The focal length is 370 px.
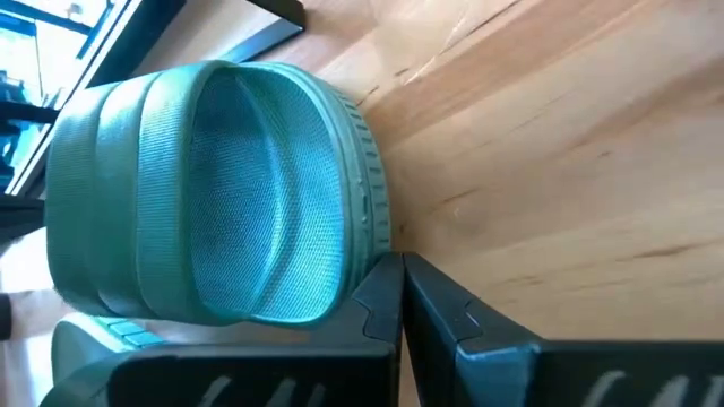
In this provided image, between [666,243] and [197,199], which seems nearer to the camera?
[666,243]

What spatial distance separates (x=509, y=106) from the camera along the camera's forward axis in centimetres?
10.7

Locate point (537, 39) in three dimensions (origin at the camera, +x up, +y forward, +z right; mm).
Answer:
(46, 102, 47)

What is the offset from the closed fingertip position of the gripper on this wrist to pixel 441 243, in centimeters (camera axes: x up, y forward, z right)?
(0.6, 1.0, 1.3)

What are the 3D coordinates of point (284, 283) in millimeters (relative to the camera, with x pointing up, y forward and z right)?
(-27, 123, -28)

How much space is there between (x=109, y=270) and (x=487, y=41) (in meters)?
0.145

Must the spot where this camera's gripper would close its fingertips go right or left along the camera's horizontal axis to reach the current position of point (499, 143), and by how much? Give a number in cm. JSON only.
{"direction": "right", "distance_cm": 2.8}

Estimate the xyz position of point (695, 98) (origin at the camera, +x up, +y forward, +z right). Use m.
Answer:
(0.024, 0.082, 0.074)

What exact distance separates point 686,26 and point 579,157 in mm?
36

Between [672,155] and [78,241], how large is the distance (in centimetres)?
18.1

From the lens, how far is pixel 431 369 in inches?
2.88

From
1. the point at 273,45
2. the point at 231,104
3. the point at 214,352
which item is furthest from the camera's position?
the point at 273,45

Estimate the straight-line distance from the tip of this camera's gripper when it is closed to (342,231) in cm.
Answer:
2.2

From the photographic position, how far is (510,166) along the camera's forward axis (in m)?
0.106

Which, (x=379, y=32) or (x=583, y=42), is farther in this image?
(x=379, y=32)

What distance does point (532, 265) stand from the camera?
103 millimetres

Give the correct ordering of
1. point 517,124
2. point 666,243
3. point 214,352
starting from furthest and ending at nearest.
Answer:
1. point 517,124
2. point 666,243
3. point 214,352

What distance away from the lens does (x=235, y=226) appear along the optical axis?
129 millimetres

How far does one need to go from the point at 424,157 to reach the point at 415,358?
64 millimetres

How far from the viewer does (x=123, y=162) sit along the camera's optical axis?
122mm

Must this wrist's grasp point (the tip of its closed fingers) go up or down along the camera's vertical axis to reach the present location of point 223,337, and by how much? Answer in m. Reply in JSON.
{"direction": "down", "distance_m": 0.052}

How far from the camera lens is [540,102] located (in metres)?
0.102

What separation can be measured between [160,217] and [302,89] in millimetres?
61

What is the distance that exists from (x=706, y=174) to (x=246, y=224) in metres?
0.129

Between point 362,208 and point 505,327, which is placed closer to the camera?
point 505,327

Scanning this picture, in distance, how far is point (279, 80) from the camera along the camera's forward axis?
0.120 meters

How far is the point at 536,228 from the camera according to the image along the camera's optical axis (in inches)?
4.02
